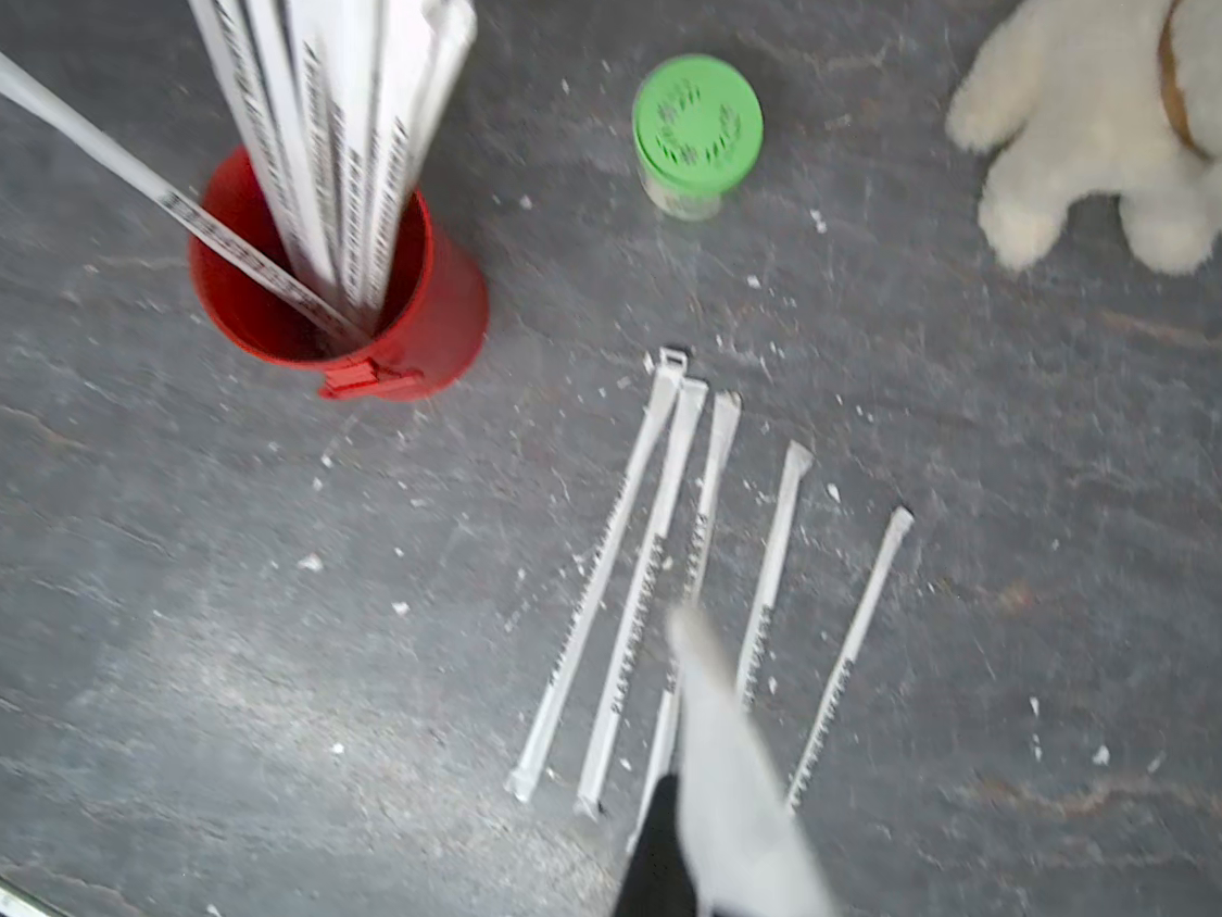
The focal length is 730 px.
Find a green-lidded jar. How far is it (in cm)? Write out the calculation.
Location: (700, 112)
Edge pixels: (637, 148), (761, 124)
Size in the image = sqrt((761 - 637)^2 + (148 - 124)^2) = 126 px
True size: about 6.5 cm
Distance from the camera = focal length * true size / size in the image = 730 * 6.5 / 126 = 37.7 cm
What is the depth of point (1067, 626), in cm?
42.2
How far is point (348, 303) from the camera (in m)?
0.338
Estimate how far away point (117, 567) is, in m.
0.380
